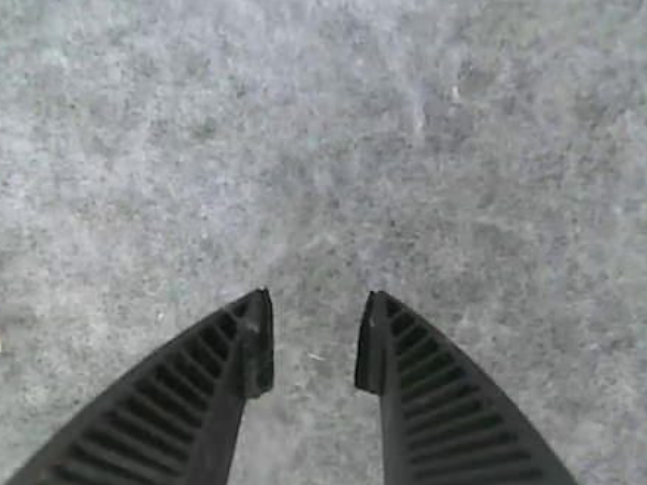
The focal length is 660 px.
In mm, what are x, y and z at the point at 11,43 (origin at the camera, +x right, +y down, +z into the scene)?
(-70, -44, 146)

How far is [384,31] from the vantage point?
14.8cm

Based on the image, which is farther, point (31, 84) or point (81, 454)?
point (31, 84)

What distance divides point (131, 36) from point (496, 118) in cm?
8.4

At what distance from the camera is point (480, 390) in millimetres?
106

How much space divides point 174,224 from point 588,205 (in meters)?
0.095

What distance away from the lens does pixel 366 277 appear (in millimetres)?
151

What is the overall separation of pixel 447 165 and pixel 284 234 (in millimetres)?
40

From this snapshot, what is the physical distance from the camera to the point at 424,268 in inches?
5.97

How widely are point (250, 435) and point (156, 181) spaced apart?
2.41 inches

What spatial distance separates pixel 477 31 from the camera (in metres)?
0.148

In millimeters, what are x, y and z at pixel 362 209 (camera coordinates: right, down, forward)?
(9, -8, 150)

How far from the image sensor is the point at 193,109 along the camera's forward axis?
14.8 cm

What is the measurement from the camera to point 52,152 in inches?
5.83

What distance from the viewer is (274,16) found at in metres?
0.147

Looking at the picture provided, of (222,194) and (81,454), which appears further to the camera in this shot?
(222,194)

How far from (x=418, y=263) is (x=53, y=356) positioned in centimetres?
8.5

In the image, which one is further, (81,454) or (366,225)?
(366,225)

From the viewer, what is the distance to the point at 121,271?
0.492 feet

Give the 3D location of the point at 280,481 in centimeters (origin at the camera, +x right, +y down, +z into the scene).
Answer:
(-1.0, 5.4, 15.3)
